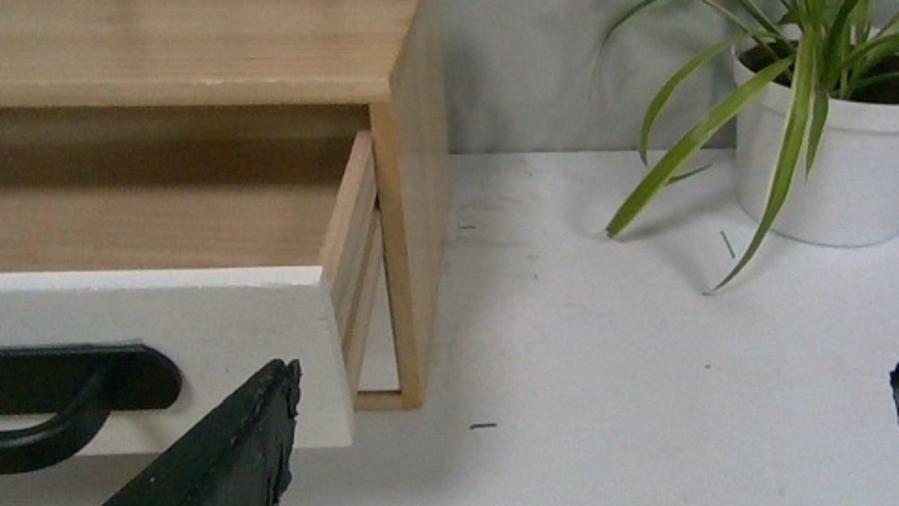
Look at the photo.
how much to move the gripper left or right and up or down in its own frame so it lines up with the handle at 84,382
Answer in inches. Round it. It's 5 in left and 4 in down.
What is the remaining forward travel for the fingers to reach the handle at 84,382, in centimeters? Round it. Something like 9 cm.
